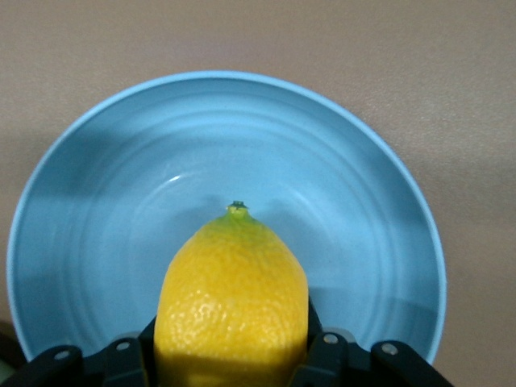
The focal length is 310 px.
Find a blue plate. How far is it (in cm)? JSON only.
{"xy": [105, 209], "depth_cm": 15.2}
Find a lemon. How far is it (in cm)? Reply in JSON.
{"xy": [232, 306], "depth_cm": 9.6}
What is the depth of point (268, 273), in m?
0.10
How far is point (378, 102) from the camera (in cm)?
14.8
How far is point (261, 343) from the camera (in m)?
0.10
